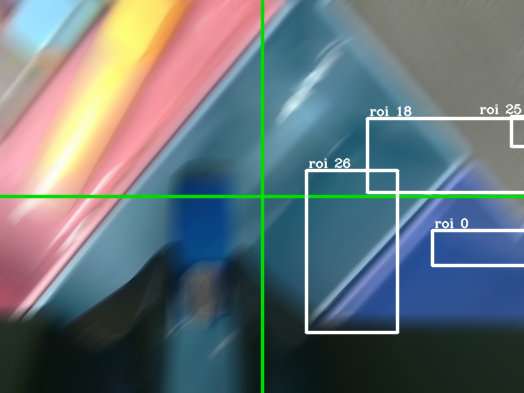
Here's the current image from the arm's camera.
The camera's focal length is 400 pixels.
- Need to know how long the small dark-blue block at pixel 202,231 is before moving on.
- Somewhere around 0.054 m.
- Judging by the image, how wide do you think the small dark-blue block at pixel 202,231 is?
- That'd be about 0.018 m.
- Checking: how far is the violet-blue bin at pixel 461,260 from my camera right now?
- Somewhere near 0.185 m.
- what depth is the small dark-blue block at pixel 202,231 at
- Roughly 0.125 m.
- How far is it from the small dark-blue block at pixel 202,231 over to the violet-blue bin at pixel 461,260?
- It's about 0.136 m.
